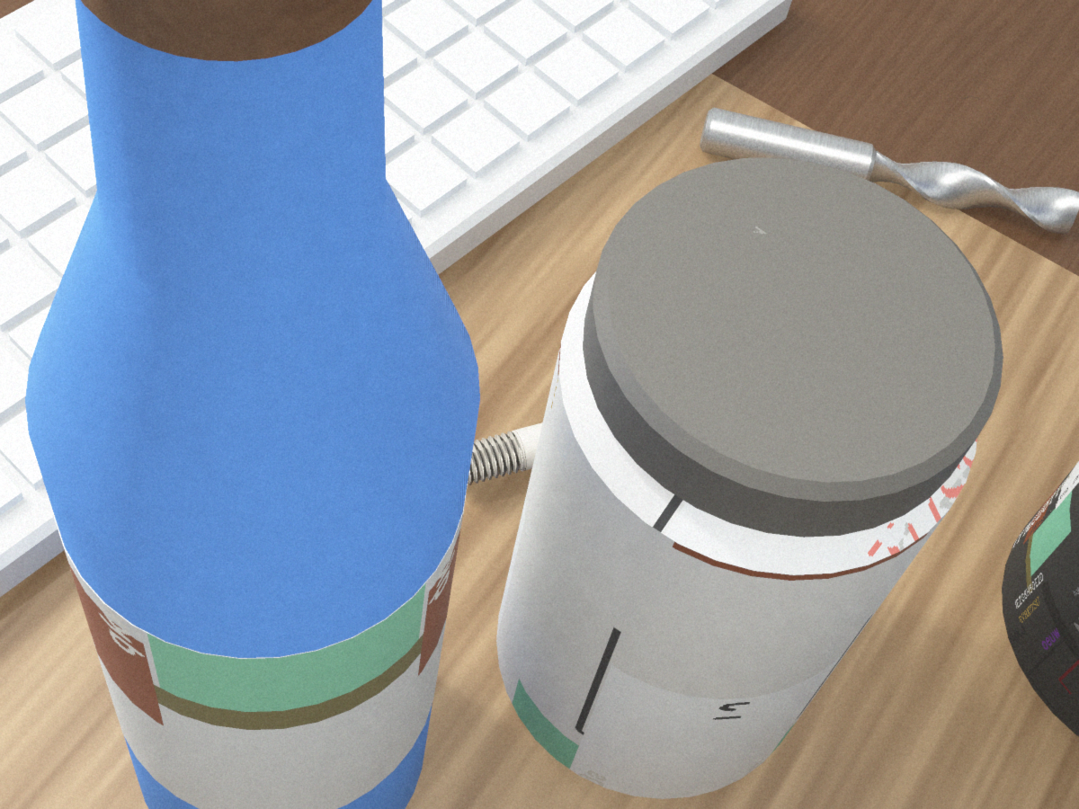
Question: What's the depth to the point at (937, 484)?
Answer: Depth: 23 centimeters.

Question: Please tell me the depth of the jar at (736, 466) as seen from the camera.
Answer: Estimated at 22 centimeters.

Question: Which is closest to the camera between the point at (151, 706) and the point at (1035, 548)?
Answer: Looks like the point at (151, 706).

